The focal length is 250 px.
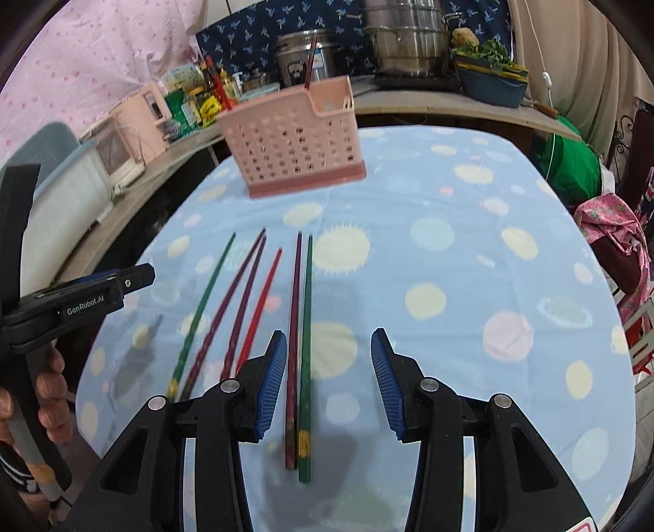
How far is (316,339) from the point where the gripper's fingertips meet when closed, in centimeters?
7.7

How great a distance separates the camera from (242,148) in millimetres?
311

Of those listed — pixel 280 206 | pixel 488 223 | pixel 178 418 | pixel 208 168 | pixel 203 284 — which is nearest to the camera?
pixel 178 418

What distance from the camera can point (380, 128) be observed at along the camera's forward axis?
0.47 m

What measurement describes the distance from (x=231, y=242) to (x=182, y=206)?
0.764 feet

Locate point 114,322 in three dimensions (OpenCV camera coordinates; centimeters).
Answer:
(-31.9, 7.1, 27.0)

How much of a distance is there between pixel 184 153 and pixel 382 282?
1.872 ft

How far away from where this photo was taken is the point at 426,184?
304 millimetres

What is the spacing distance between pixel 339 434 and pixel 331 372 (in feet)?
0.16

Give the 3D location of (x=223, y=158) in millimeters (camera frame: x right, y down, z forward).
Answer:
(-349, -386, 727)

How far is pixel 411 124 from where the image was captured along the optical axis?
0.55m

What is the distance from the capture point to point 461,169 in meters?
0.32

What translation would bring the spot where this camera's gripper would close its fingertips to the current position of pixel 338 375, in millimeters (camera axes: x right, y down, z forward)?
(6, 39, 51)

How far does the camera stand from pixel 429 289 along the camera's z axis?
0.21 metres

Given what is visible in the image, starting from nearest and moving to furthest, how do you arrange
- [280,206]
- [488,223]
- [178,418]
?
[178,418]
[488,223]
[280,206]

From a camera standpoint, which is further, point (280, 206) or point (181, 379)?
point (280, 206)

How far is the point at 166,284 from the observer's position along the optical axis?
29.2cm

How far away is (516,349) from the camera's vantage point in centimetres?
15.2

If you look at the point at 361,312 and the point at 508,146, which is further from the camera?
the point at 508,146

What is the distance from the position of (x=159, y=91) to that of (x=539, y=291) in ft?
3.11

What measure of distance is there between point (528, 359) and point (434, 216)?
0.18m

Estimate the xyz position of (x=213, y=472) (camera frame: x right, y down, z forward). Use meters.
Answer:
(-0.028, 0.048, 0.043)

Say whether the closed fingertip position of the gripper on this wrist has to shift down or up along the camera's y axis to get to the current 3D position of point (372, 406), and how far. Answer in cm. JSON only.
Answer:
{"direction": "down", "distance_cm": 5.6}

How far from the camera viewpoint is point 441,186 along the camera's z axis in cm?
29.6

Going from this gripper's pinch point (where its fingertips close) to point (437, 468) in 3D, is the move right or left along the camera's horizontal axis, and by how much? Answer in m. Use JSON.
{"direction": "right", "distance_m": 0.025}

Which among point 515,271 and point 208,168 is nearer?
point 515,271

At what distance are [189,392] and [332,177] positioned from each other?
31.8cm
